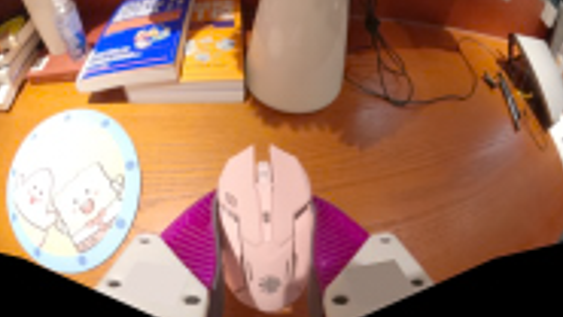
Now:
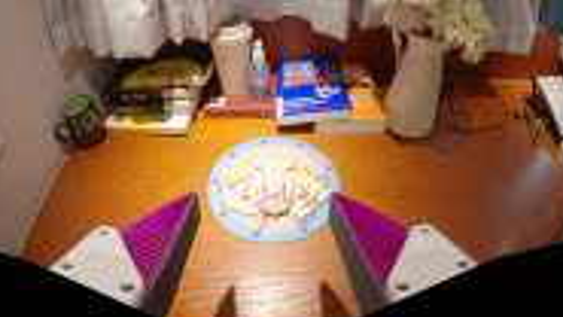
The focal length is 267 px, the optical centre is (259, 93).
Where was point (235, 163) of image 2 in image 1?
[34, 148]
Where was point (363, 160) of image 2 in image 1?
[193, 151]
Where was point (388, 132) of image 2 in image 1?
[252, 102]
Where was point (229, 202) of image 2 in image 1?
[19, 203]
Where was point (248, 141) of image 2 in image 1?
[52, 117]
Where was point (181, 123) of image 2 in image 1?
[2, 96]
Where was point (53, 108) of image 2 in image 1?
out of view
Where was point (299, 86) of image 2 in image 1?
[122, 33]
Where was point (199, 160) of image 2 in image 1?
[9, 142]
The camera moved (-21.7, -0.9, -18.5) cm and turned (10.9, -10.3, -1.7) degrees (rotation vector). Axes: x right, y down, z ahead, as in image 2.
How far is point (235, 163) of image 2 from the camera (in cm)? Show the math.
Match in image 1: (34, 148)
Lens distortion: too large to triangulate
Depth by eye ≈ 47.2 cm
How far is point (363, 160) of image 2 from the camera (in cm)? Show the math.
Match in image 1: (193, 151)
Lens distortion: too large to triangulate
Depth by eye ≈ 45.5 cm
